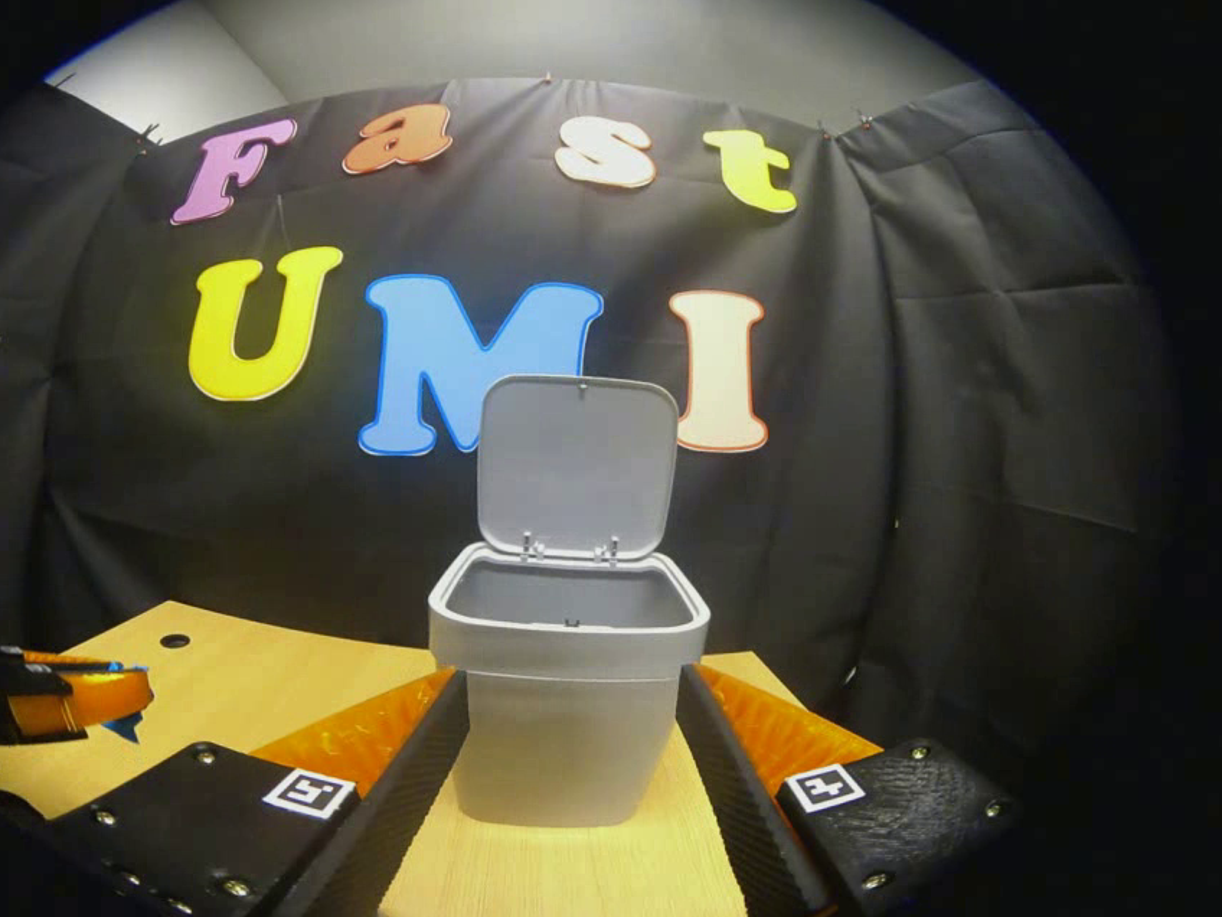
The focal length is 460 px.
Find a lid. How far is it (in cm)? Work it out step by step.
Position in the image: (575, 450)
Edge pixels: (478, 458), (672, 475)
Size in pixels = √((672 - 478)² + (475 - 458)²) = 195 px
Real size ≈ 19.3 cm
Distance from the camera = focal length × real size / size in pixels = 460 × 19.3 / 195 = 45.5 cm
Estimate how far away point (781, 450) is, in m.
0.72
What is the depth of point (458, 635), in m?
0.27
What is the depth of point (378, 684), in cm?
53.7
